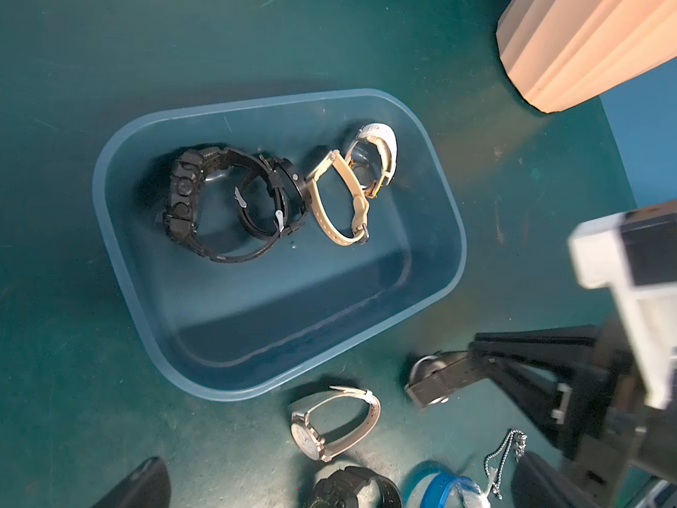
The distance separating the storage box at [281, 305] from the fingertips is 18 cm.
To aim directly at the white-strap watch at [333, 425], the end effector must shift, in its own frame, down.
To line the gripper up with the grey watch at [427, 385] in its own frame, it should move 7 cm to the right and 13 cm down.
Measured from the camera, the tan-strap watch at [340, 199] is 31 cm away.
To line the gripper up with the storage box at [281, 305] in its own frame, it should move 5 cm to the left and 6 cm down.
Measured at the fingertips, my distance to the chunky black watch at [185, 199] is 17 cm.
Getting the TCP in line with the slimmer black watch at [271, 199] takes 6 cm to the left and 0 cm up.
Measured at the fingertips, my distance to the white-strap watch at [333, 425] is 19 cm.
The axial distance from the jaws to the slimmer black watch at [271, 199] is 20 cm.
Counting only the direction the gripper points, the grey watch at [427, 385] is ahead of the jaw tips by 15 cm.
